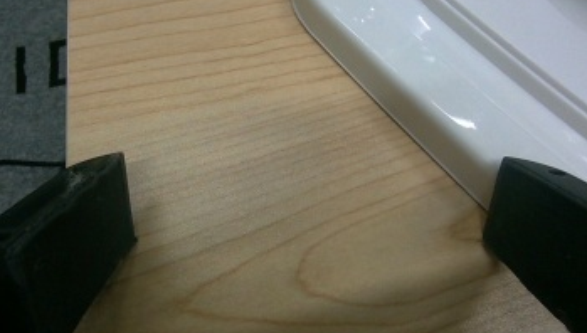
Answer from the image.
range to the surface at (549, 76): 11 cm
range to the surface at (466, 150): 10 cm
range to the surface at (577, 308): 7 cm
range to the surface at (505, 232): 8 cm
